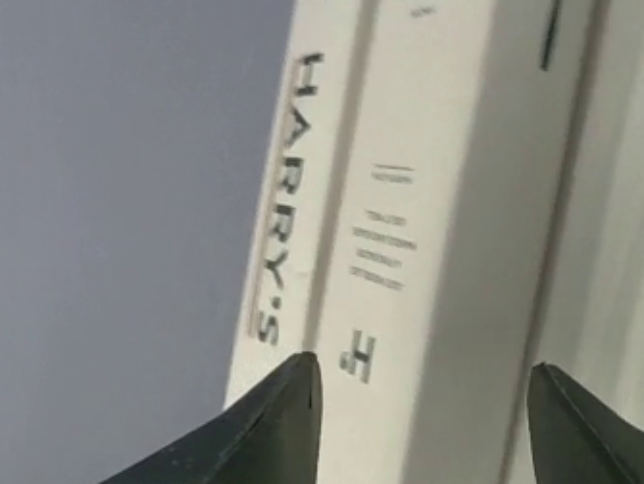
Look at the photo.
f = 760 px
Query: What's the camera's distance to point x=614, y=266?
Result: Around 16.7 cm.
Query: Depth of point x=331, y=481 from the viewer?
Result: Around 20.6 cm.
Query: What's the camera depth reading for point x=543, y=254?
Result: Around 18.4 cm.
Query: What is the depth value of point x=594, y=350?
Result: Around 16.8 cm.
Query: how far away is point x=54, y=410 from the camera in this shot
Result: Around 69.4 cm.
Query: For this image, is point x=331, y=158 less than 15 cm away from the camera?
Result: Nope.
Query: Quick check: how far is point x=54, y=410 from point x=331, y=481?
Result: Around 54.9 cm.
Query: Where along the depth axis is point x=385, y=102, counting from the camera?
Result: Around 20.6 cm.
